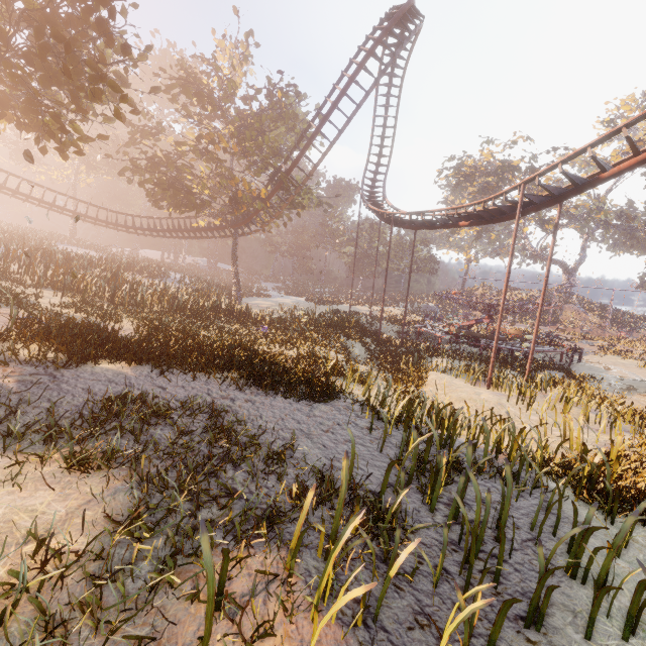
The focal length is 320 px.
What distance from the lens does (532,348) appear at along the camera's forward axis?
15.6m

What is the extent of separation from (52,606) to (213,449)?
269 cm

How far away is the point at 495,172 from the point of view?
149 ft

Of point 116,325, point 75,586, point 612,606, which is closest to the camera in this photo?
point 75,586

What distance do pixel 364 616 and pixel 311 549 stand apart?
2.73 ft

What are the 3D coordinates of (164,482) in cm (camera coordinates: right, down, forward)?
(-196, 198, 399)

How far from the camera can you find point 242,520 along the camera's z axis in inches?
139

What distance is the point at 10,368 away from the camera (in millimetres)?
6312

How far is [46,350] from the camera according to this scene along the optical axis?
7164 mm

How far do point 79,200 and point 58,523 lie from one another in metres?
39.8

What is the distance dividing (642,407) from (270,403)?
17691mm

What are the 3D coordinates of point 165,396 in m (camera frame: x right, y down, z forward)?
(-3.31, 1.53, 6.77)

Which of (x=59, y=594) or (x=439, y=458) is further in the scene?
(x=439, y=458)

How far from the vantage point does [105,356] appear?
25.9 feet

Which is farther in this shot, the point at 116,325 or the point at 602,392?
the point at 602,392

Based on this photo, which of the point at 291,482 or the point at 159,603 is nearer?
the point at 159,603

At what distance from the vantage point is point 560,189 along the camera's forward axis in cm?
1361

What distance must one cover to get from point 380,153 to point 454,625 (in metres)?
36.0

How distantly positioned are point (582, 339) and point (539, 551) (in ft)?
139

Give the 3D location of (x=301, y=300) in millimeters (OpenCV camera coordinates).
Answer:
(-2956, -3094, 44000)

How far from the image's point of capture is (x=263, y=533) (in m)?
3.38

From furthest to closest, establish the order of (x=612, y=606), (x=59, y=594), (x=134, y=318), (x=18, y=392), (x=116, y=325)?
(x=134, y=318)
(x=116, y=325)
(x=18, y=392)
(x=612, y=606)
(x=59, y=594)

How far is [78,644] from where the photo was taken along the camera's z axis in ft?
7.57
